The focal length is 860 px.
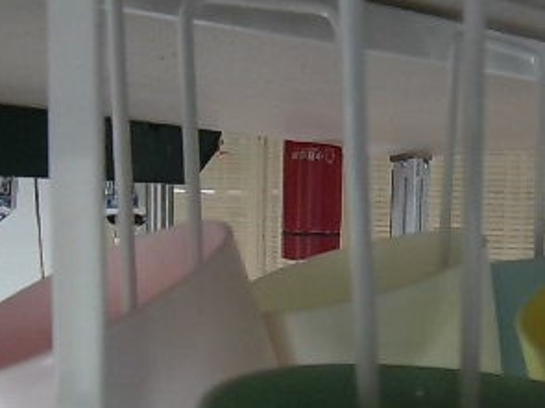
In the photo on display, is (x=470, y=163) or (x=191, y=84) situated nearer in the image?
(x=470, y=163)

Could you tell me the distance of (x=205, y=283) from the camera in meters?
0.177

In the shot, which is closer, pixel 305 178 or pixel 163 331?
pixel 163 331

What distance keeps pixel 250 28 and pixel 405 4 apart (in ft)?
0.185

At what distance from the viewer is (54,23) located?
0.148 metres

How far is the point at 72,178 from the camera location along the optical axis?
0.142 metres

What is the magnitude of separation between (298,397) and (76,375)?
0.038 m

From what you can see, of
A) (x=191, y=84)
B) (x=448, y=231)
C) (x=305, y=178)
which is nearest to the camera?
(x=191, y=84)

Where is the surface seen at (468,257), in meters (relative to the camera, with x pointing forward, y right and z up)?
(0.137, 0.032, -0.009)

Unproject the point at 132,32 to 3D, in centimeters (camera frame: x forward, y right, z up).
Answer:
(32.8, -5.1, 6.3)

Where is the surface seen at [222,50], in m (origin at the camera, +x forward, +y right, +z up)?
(0.357, -0.020, 0.061)

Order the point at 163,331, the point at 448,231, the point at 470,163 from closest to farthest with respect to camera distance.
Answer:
the point at 470,163, the point at 163,331, the point at 448,231

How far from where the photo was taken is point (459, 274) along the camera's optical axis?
211 mm

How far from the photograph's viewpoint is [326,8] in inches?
8.65

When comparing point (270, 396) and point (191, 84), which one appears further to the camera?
point (191, 84)

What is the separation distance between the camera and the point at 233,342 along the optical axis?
183mm

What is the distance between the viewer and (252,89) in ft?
1.570

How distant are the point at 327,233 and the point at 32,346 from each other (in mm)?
719

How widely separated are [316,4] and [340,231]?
825mm

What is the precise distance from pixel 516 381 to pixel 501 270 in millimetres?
128

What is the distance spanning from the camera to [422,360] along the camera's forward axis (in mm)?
211

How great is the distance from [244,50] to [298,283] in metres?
0.134

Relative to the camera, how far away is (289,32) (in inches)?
9.68
